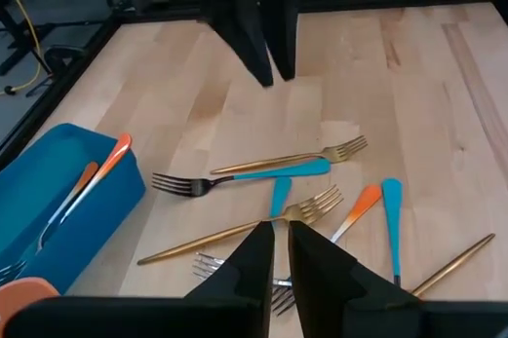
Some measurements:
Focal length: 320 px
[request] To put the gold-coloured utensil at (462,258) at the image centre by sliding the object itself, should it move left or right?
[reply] left
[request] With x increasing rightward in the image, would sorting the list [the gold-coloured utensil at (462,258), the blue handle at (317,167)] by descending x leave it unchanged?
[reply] yes
